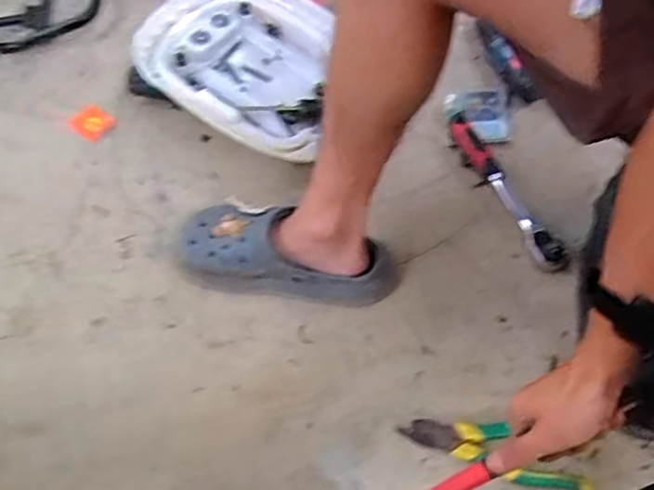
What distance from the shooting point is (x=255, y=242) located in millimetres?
673

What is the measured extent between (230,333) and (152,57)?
16.77 inches

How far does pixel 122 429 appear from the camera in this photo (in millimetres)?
657

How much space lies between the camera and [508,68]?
82.4 cm

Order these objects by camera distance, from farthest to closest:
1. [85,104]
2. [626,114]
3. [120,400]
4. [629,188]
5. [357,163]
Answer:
[85,104]
[120,400]
[357,163]
[626,114]
[629,188]

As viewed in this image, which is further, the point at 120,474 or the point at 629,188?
the point at 120,474

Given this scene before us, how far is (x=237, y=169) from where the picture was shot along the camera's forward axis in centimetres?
83.1

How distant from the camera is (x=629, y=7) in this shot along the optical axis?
0.400 meters

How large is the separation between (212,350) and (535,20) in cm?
48.5

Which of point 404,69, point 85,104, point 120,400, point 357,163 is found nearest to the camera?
point 404,69

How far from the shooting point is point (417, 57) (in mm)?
516

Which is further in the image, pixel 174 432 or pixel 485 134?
pixel 485 134

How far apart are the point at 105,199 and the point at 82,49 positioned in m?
0.318

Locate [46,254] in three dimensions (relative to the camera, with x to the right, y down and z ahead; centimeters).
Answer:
(-37.5, 1.3, 77.4)

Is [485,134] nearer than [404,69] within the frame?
No

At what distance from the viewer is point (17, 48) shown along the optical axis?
0.987 m

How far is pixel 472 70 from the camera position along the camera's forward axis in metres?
0.898

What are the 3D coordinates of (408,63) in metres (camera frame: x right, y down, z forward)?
(0.073, -0.163, 0.521)

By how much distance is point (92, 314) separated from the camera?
2.381 ft

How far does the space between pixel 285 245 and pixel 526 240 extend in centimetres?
30.2

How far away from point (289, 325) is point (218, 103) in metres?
0.333

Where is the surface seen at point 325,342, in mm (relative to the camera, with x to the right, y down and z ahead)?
(-2, 116, 684)

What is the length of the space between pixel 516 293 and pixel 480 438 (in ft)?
0.611
